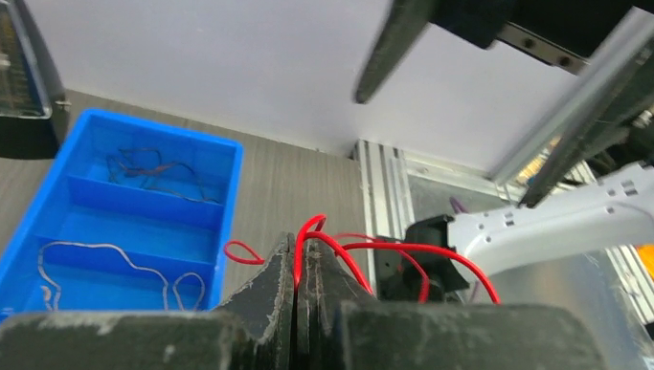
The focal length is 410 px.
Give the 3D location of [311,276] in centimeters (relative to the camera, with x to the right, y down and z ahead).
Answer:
(-0.4, 2.2, 10.0)

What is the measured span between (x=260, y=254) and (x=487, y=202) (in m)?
0.460

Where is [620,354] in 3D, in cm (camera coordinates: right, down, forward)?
(45.9, 26.5, 65.5)

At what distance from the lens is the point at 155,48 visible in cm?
61.9

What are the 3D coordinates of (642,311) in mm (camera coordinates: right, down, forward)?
(553, 222, 737)

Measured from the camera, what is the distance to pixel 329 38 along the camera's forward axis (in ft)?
2.028

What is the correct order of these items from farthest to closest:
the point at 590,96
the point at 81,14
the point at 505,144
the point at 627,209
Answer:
the point at 505,144, the point at 590,96, the point at 81,14, the point at 627,209

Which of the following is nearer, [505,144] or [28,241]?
[28,241]

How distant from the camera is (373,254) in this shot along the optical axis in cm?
61.3

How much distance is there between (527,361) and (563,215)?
0.426 m

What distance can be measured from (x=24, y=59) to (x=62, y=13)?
0.563 ft

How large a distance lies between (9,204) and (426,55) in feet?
1.968

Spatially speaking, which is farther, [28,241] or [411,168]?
[411,168]

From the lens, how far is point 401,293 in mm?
541

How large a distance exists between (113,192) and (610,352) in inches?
29.82

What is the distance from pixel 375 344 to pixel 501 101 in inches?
29.82

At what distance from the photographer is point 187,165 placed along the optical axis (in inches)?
22.10

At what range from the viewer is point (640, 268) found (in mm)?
816

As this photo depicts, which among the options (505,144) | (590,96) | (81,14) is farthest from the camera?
(505,144)

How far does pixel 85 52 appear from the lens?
2.031 feet

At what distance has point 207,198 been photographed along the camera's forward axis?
1.862 feet

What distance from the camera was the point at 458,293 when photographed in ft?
1.869

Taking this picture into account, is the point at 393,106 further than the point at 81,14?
Yes
